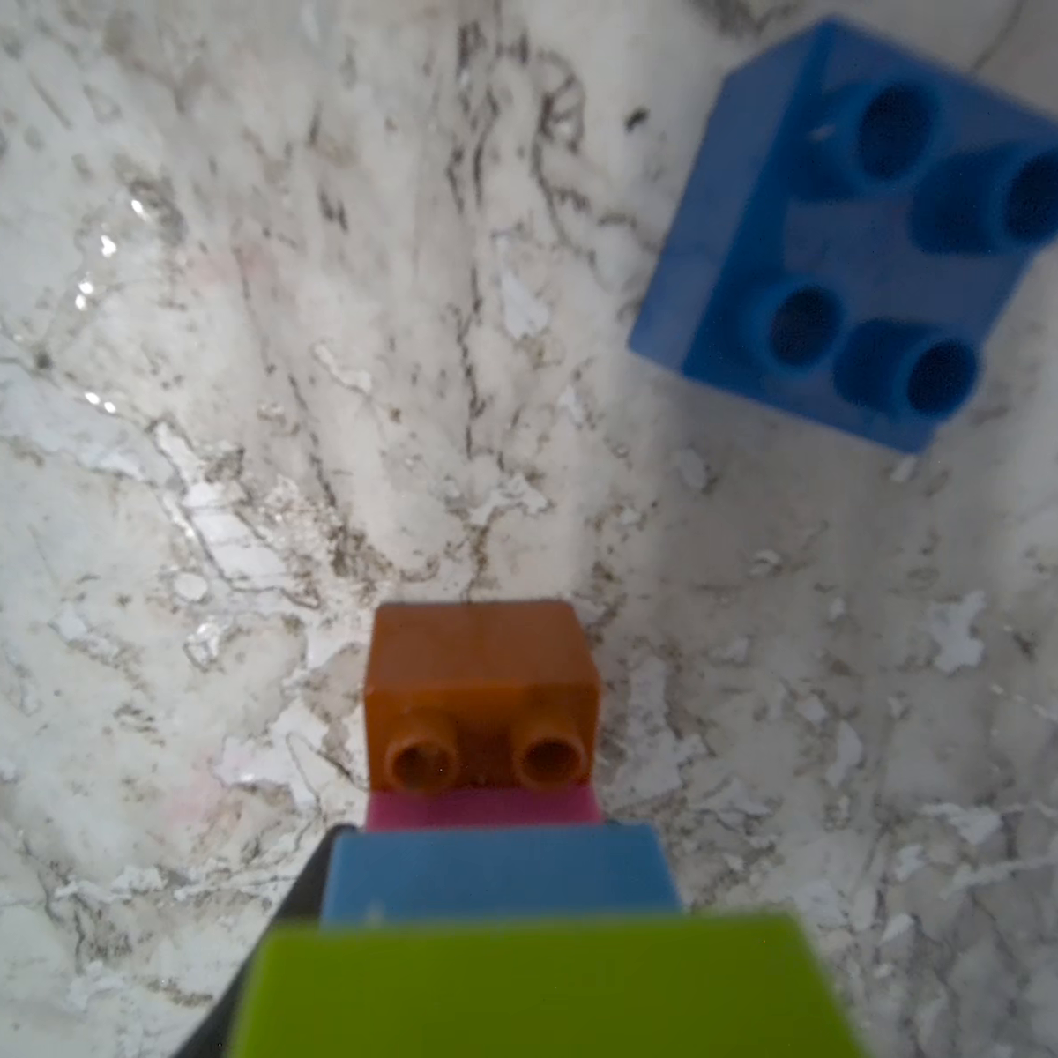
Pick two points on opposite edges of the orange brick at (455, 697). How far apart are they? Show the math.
Actual size ≈ 3.1 cm
Edge pixels: (364, 699), (598, 694)
Apparent size = √((598 − 364)² + (699 − 694)²) = 234 px
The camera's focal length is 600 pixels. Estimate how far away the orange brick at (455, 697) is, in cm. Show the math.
Depth = focal length × actual size ÷ apparent size = 600 × 3.1 ÷ 234 = 7.9 cm
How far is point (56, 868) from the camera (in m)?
0.110
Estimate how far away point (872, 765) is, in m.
0.112
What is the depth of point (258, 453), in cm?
8.3
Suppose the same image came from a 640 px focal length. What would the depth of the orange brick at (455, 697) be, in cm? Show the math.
Depth = focal length × actual size ÷ apparent size = 640 × 3.1 ÷ 234 = 8.5 cm
